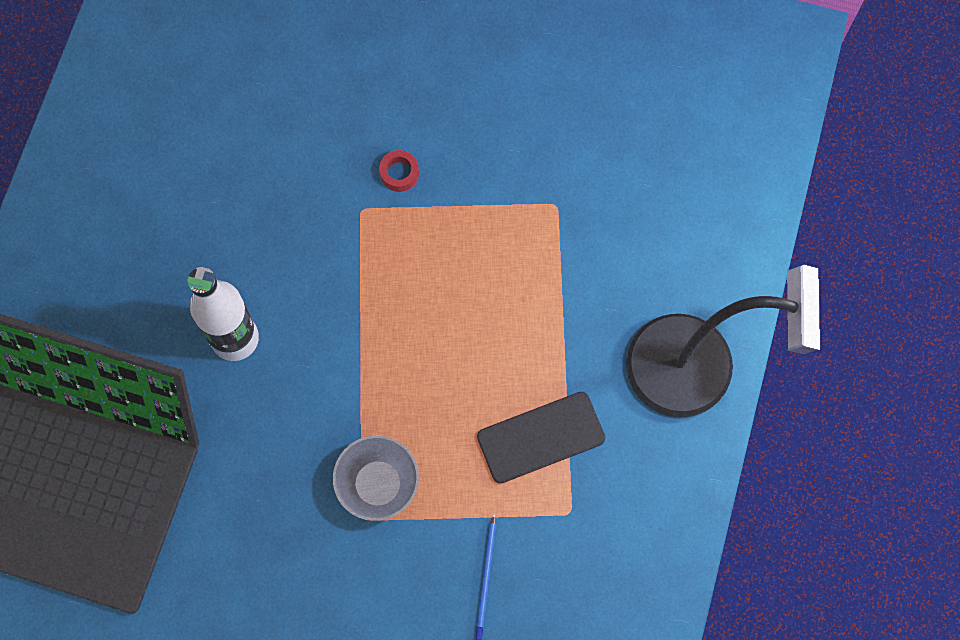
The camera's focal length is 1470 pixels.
- Compute the depth of the laptop located at (88, 463) in camera coordinates.
- 1.77 m
- how far between the bottle located at (222, 316) and the spot at pixel (394, 476)
- 0.29 m
- Camera-to-spot at pixel (511, 210) range?
- 1.88 m
- What's the distance from my viewpoint to the spot at pixel (394, 476)?
- 1.77 m
- what is distance of the pen located at (485, 579) to the camera
- 1.74 m
